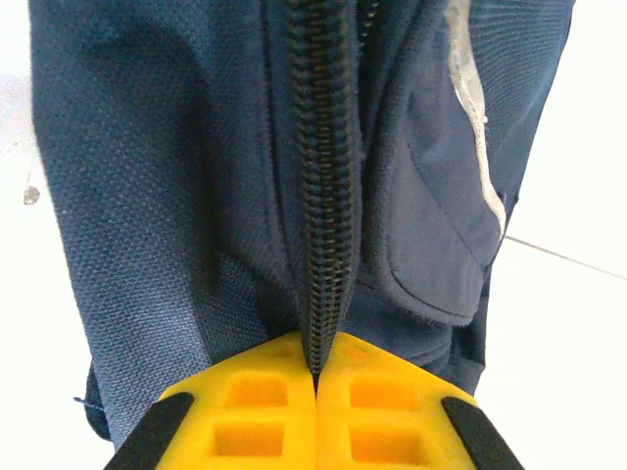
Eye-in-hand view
Q: Which half, bottom or top, does the bag fabric seen at (147, 176) occupy after the frame is given a three-quarter turn clockwise?
A: top
B: bottom
A: B
Q: From the middle of the image, which direction, right or left, should a sideways sweep go so that it reaches the border having never met the bag fabric seen at (147, 176)?
A: right
B: left
A: A
